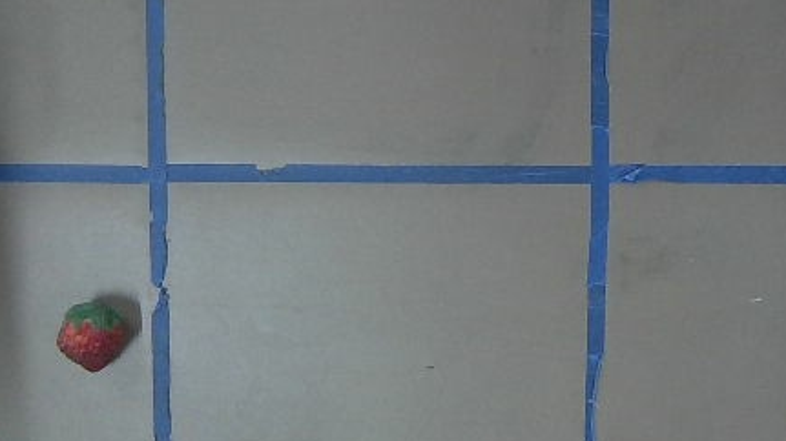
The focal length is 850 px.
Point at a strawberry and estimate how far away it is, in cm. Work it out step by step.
Location: (93, 336)
Endpoints: (64, 315), (118, 352)
Span in the image = sqrt((118 - 64)**2 + (352 - 315)**2) = 65 px
True span ~ 3.4 cm
Depth = focal length * true span / span in the image = 850 * 3.4 / 65 = 44.5 cm
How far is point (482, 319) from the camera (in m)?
0.471
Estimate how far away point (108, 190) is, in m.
0.465
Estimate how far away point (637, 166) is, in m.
0.465
